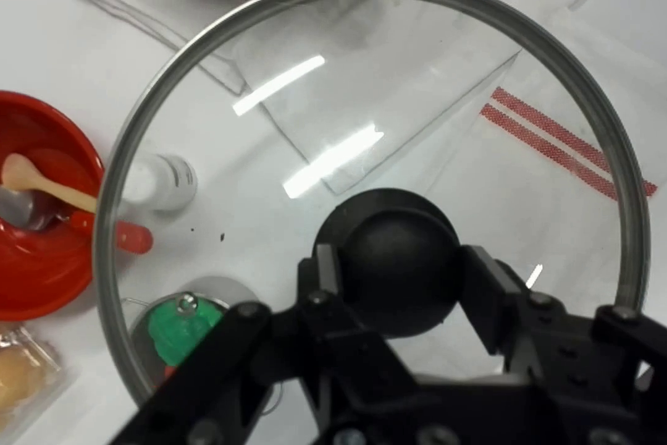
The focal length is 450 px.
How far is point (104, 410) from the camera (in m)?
0.39
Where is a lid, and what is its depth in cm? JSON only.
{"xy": [378, 107], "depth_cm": 35.5}
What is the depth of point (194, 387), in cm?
9.1
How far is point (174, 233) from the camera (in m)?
0.38
